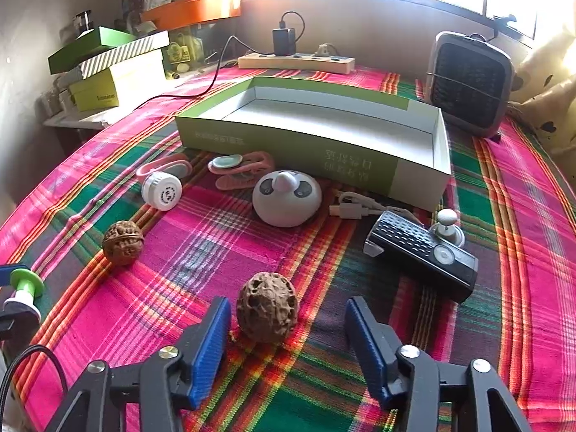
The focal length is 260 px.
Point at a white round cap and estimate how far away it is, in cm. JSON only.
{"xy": [162, 190], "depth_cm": 16.8}
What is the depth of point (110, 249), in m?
0.14
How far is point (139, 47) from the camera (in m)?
0.38
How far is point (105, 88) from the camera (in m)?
0.40
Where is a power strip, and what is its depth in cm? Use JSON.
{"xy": [296, 62], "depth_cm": 44.8}
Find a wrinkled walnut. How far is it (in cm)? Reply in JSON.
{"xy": [267, 311], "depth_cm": 10.2}
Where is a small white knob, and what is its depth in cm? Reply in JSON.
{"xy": [447, 223], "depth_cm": 12.6}
